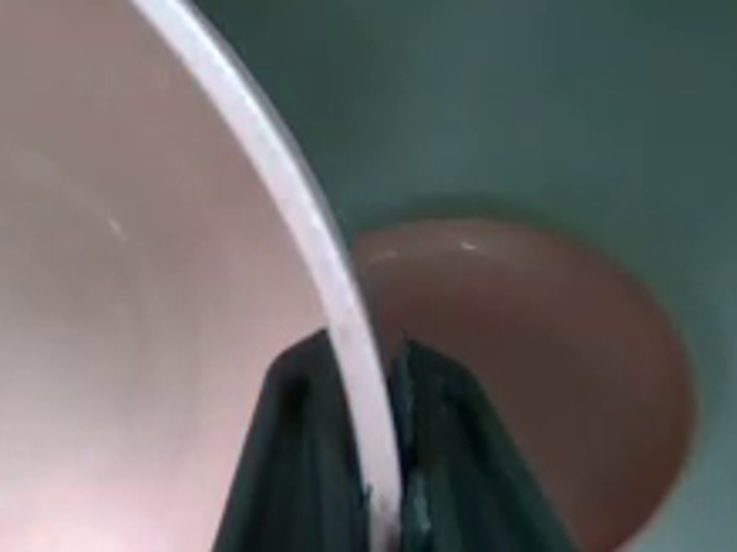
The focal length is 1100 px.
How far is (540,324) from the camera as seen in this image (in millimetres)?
374

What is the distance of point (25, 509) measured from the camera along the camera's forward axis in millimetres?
161

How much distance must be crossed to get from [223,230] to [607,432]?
0.786ft

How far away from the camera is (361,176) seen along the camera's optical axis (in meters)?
0.45

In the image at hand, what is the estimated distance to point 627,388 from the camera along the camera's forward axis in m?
0.35

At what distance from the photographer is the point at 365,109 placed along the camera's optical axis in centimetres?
47.5

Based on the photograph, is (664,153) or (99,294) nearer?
(99,294)

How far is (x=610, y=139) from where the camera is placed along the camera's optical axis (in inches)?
17.36

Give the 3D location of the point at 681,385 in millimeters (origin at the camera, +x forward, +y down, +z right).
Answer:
(351, 35, 98)

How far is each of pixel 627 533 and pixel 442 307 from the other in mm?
103

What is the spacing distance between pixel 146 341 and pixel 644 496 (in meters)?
0.22

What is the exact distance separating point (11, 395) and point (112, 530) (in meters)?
0.03

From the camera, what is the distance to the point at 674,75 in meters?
0.46

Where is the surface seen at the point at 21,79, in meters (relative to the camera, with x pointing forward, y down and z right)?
(0.139, -0.024, -0.043)

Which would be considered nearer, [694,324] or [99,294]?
[99,294]

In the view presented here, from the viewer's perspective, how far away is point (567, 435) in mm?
357

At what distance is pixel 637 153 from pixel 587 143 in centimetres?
2.0

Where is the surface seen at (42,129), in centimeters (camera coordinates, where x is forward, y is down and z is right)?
(14.4, -1.9, -4.2)

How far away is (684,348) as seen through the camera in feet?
1.17
